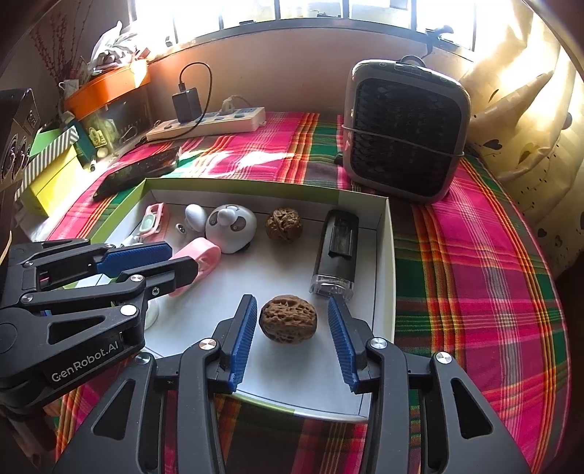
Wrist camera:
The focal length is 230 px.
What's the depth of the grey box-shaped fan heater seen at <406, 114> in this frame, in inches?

5.7

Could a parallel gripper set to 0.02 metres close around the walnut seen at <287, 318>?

No

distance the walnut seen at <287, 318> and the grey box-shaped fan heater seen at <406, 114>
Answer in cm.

17.8

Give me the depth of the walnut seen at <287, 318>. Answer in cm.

11.0

